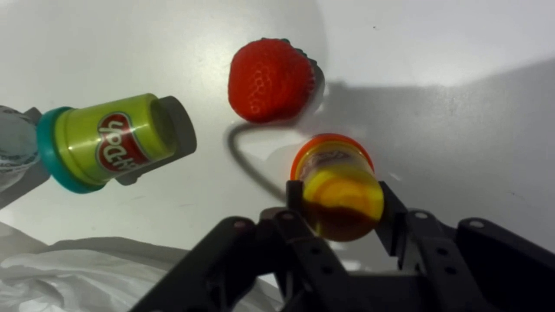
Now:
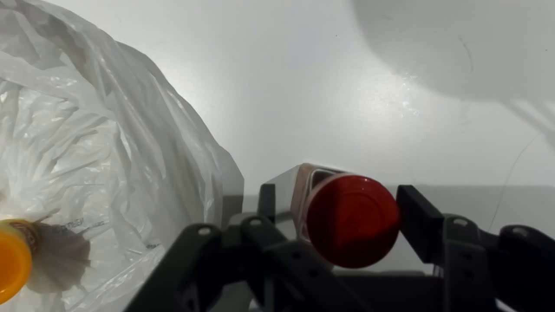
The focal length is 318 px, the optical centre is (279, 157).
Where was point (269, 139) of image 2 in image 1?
out of view
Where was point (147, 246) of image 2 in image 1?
out of view
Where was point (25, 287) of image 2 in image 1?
out of view
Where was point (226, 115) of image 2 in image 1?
out of view
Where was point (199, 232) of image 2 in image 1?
on the gripper
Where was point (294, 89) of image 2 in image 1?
out of view
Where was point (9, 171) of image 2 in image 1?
out of view
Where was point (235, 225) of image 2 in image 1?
on the gripper
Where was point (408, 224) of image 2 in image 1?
on the gripper
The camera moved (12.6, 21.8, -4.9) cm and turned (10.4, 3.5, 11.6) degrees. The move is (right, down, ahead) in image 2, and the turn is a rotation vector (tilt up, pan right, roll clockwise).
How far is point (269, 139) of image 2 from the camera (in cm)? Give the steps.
Same point in image 1: out of view, so can't triangulate
Depth ≈ 25.5 cm
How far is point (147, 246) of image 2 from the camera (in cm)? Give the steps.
Same point in image 1: out of view, so can't triangulate
Depth ≈ 24.1 cm
